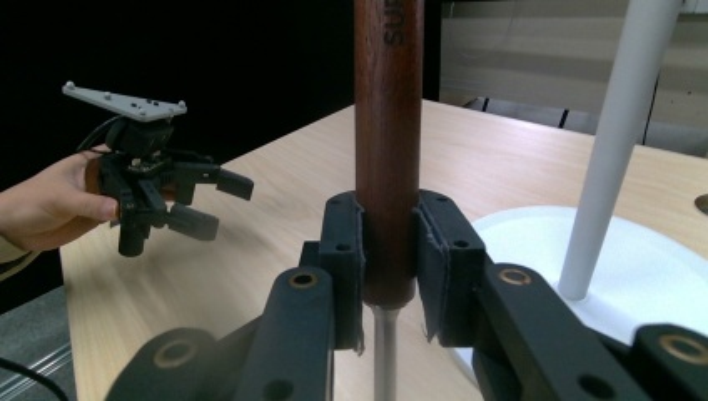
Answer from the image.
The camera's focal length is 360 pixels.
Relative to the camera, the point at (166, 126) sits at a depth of 35.7 centimetres.
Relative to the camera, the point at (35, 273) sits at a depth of 111.8 centimetres.
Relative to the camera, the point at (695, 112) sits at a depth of 115.6 centimetres.
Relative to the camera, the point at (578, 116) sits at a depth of 148.9 centimetres.
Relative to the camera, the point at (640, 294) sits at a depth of 25.7 centimetres.
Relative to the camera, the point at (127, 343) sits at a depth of 31.1 centimetres.
